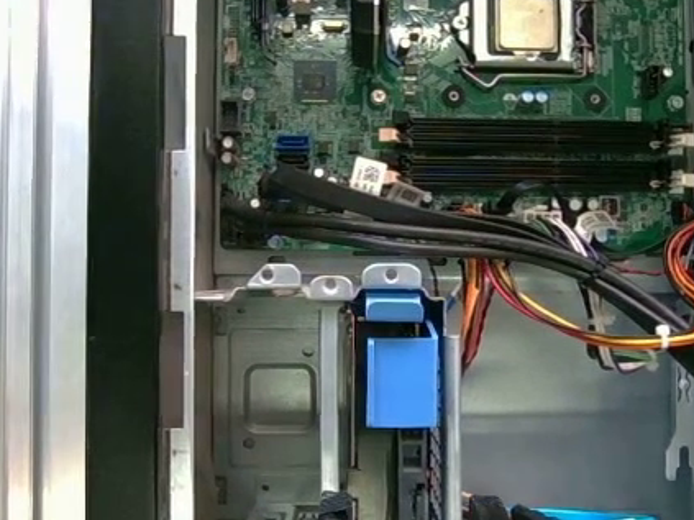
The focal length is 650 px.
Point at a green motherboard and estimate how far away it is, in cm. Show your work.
Location: (529, 12)
Edge pixels: (222, 53), (687, 56)
Apparent size = √((687 - 222)² + (56 - 53)²) = 465 px
Actual size ≈ 24.4 cm
Depth = focal length · actual size / apparent size = 650 · 24.4 / 465 = 34.1 cm
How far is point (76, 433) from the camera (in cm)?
33.7
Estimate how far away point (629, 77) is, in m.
0.341
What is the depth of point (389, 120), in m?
0.333
